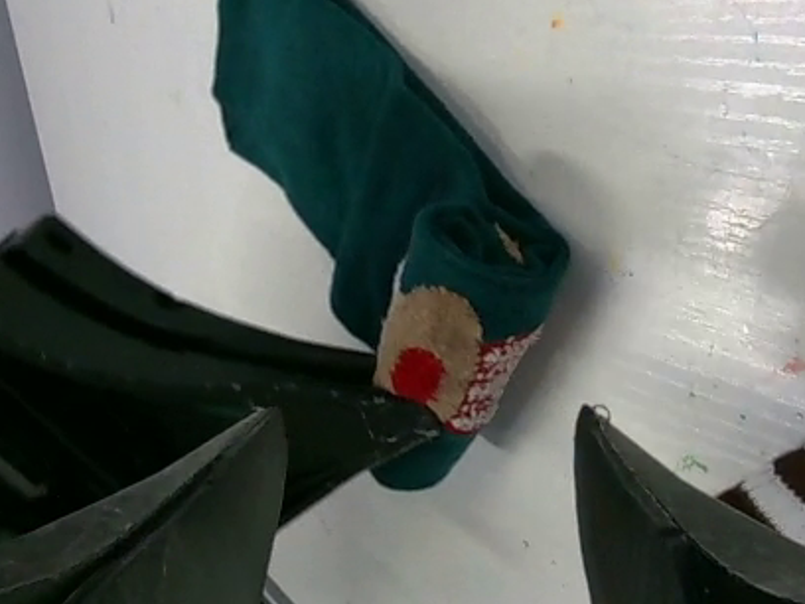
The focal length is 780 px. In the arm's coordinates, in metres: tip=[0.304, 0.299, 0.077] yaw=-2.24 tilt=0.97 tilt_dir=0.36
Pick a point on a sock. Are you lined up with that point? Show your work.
Sock: pixel (387, 180)
Going straight down, the gripper lands at: (645, 342)
Gap right in the picture ≈ -0.084 m
Gap up in the picture ≈ 0.025 m
Picture right, in the arm's axes = (cos(yaw), sin(yaw)) = (cos(-2.24), sin(-2.24)) = (-0.620, -0.784)
Picture up, in the arm's axes = (-sin(yaw), cos(yaw)) = (0.784, -0.620)
Move = gap right × picture right + gap up × picture up = -0.084 × (-0.620, -0.784) + 0.025 × (0.784, -0.620) = (0.072, 0.050) m
New position = tip + move = (0.304, 0.299) + (0.072, 0.050) = (0.376, 0.349) m
Length of the move = √(0.072² + 0.050²) = 0.088 m
Lined up (within 0.02 m)? 0.088 ≥ 0.02, so no
